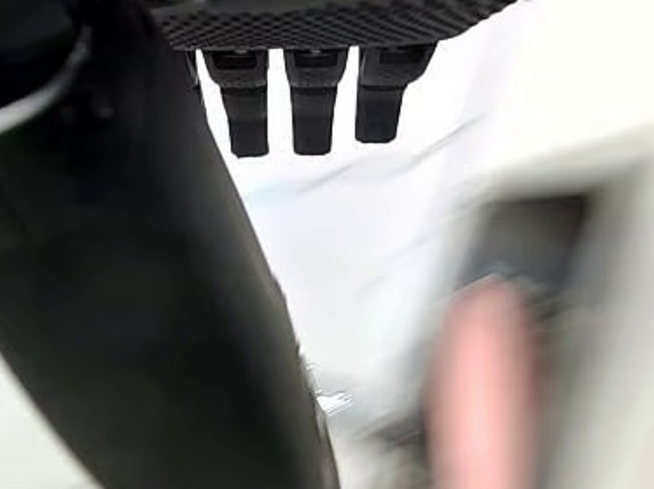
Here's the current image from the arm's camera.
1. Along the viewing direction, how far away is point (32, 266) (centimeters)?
5.1 centimeters
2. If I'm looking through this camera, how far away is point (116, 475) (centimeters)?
7.1 centimeters
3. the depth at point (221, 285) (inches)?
2.4 inches
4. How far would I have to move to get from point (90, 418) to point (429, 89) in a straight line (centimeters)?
62.7 centimeters
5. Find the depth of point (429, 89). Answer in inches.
25.0 inches
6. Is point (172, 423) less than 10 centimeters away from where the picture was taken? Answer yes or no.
yes
